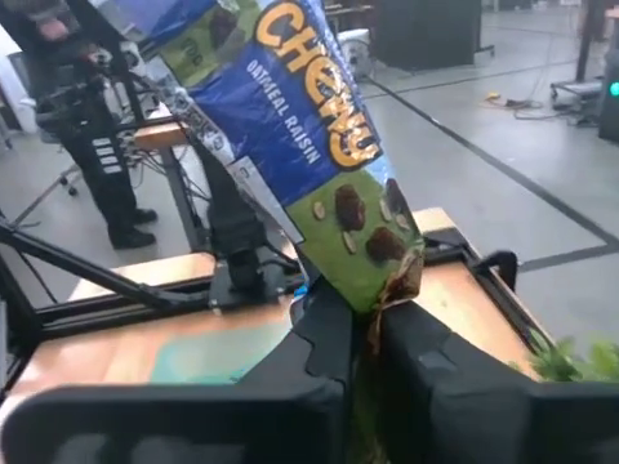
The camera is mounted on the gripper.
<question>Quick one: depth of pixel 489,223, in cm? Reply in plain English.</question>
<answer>The camera is separated from pixel 489,223 by 237.2 centimeters.</answer>
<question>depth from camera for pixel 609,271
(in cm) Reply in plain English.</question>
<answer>The distance from the camera to pixel 609,271 is 187.1 centimeters.</answer>
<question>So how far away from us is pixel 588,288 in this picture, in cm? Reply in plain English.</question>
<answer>The z-distance from the camera to pixel 588,288 is 179.6 centimeters.</answer>
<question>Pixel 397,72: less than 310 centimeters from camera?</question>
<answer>No.</answer>
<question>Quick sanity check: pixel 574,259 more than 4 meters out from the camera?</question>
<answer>No.</answer>
